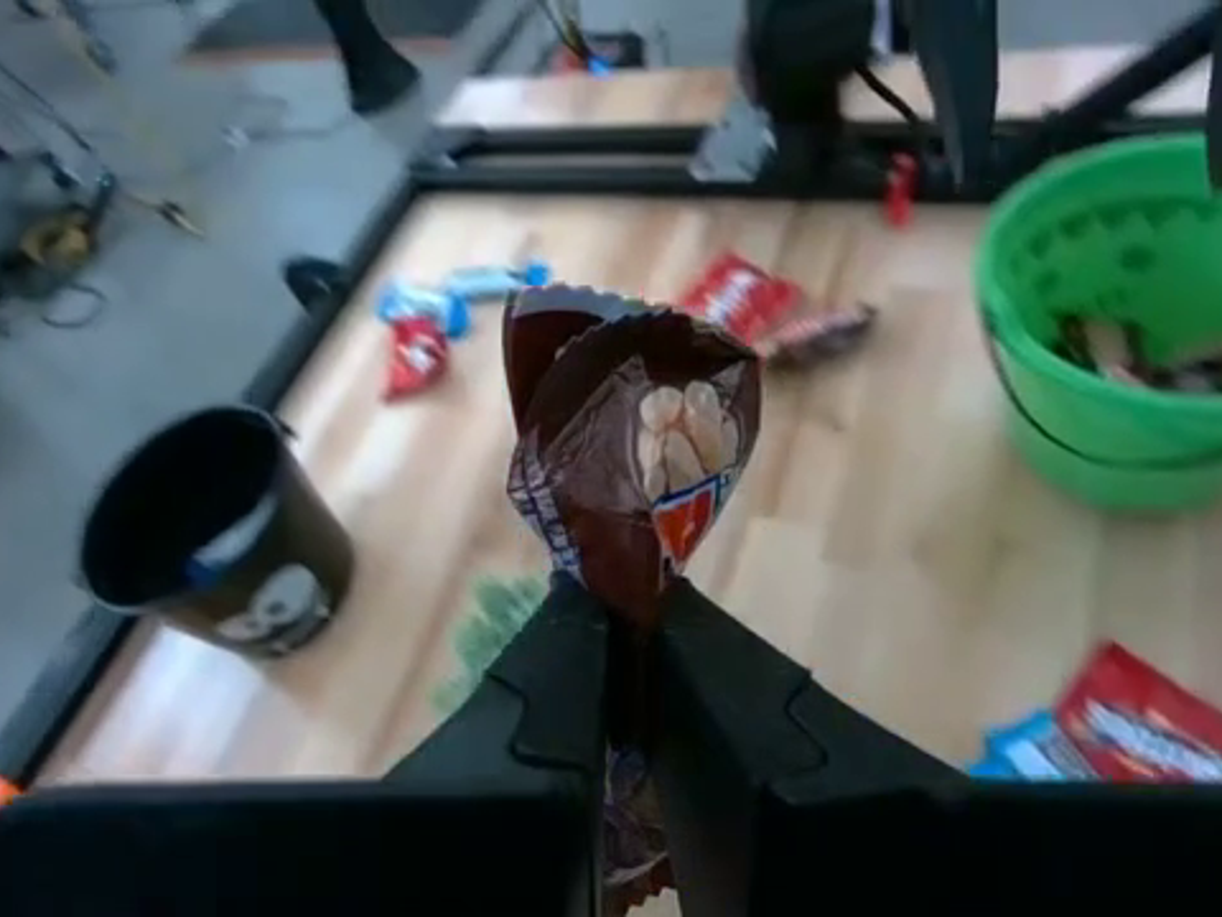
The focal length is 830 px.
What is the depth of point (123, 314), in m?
2.45
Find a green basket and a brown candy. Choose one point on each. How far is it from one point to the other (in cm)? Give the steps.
Green basket: at (1159, 327), depth ≈ 44.8 cm
Brown candy: at (632, 454), depth ≈ 9.4 cm
Difference in the image plane ≈ 33.4 cm
Depth difference = 44.8 - 9.4 = 35.4 cm
Total distance = sqrt(difference in the image plane^2 + depth difference^2) = sqrt(33.4^2 + 35.4^2) = 48.7 cm
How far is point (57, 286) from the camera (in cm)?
266.6
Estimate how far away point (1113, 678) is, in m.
0.39
